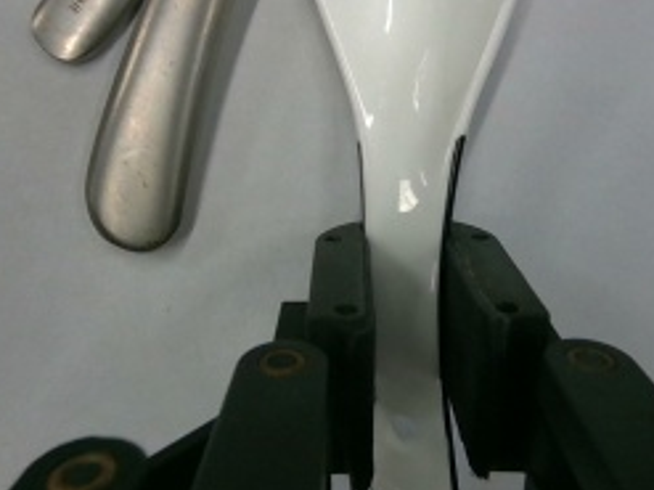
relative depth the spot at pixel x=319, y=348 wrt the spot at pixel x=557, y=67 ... -4.0 centimeters
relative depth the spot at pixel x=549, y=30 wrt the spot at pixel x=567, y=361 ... 4.8 centimeters
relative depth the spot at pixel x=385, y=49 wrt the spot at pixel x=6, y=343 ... -2.0 centimeters
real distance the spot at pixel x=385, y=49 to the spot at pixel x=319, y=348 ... 5.0 centimeters
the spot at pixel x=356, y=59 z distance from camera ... 9.4 centimeters
